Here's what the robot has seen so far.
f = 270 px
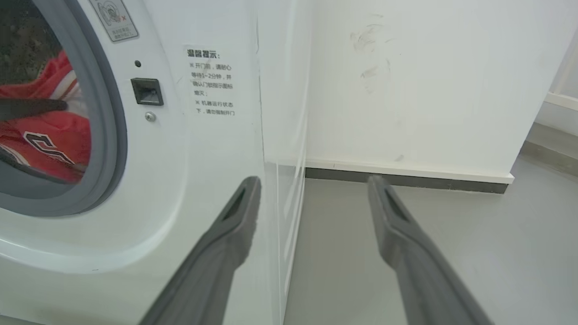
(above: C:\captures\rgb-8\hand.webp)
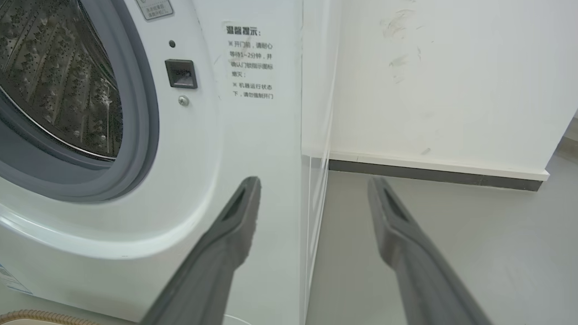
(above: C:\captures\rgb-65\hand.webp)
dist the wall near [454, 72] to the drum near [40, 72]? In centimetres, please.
Looks like 93.0 centimetres.

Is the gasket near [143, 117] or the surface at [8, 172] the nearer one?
The gasket near [143, 117] sits closer.

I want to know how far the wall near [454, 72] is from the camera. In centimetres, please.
I'd estimate 69.8 centimetres.

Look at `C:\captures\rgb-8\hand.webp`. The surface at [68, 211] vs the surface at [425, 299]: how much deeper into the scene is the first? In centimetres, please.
Something like 27.2 centimetres.

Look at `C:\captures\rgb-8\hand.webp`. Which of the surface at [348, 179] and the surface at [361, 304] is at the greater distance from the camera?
The surface at [348, 179] is the farther one.

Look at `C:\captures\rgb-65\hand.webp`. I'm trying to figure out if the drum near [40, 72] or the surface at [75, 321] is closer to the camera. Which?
The surface at [75, 321], by the look of it.

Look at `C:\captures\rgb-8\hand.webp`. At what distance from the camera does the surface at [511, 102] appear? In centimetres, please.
About 72.0 centimetres.

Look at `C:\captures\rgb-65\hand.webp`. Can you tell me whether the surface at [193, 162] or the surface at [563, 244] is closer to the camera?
The surface at [193, 162] is nearer.

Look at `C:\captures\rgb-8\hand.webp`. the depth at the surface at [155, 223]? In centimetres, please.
I'd estimate 32.1 centimetres.

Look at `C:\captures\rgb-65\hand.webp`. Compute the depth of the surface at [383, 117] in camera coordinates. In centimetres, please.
Roughly 81.2 centimetres from the viewpoint.

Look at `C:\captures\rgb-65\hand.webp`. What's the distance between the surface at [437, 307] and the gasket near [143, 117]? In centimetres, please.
I get 26.9 centimetres.

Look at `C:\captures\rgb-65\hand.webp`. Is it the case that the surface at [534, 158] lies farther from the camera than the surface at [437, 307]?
yep

